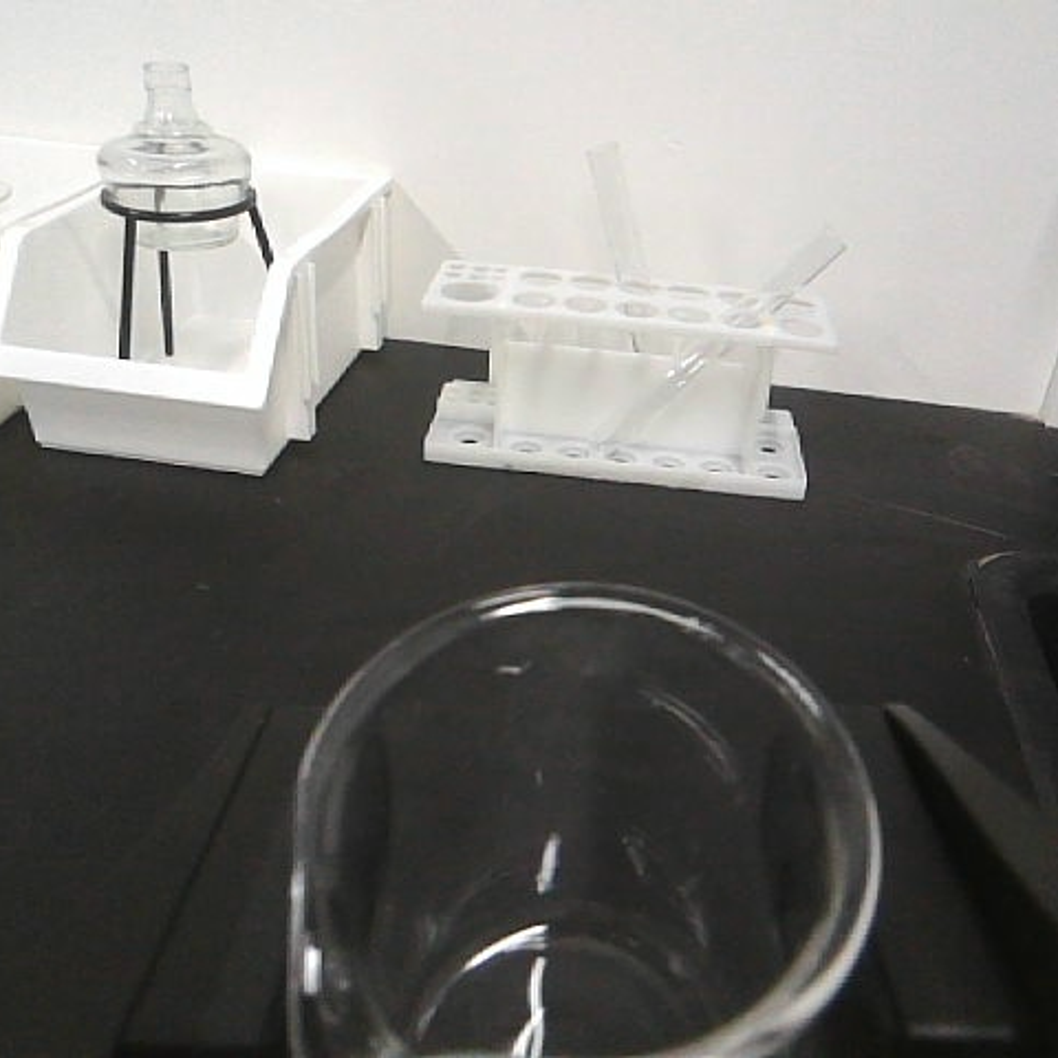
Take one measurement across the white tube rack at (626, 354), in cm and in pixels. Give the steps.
True size ≈ 11.2 cm
Endpoints: (613, 478), (634, 281)
Size in pixels = sqrt((634 - 613)^2 + (478 - 281)^2) = 198 px
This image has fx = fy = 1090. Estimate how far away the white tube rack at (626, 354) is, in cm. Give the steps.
Distance from the camera = focal length * true size / size in pixels = 1090 * 11.2 / 198 = 61.7 cm
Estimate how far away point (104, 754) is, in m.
0.42
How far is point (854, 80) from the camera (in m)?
0.65
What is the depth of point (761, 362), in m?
0.61
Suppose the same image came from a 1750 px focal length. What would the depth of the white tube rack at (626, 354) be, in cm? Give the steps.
Distance from the camera = focal length * true size / size in pixels = 1750 * 11.2 / 198 = 99.0 cm
